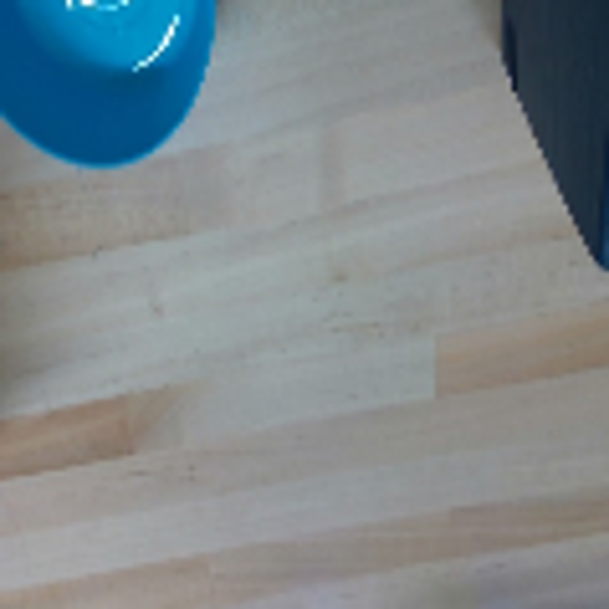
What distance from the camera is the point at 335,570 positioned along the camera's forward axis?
45.5cm

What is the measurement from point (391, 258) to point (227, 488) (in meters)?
0.16

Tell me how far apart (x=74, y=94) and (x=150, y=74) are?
0.04 metres

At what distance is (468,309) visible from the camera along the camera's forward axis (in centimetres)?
37.4

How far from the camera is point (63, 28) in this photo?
0.31m

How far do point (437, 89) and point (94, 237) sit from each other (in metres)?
0.20

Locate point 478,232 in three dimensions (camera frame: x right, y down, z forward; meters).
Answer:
(0.098, -0.030, 0.355)

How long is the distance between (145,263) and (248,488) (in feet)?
0.45

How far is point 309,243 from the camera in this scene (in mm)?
356

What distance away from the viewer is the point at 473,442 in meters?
0.41

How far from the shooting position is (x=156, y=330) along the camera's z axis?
0.38 metres

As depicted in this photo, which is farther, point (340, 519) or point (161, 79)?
point (340, 519)

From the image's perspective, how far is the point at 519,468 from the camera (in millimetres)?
420

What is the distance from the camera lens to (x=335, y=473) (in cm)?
42.0

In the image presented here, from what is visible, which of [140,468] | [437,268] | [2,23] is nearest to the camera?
[2,23]

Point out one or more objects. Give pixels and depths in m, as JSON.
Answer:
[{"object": "blue bowl", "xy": [94, 58], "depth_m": 0.310}]

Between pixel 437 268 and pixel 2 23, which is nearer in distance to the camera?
pixel 2 23

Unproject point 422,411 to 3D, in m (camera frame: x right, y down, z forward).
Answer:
(0.075, 0.051, 0.402)
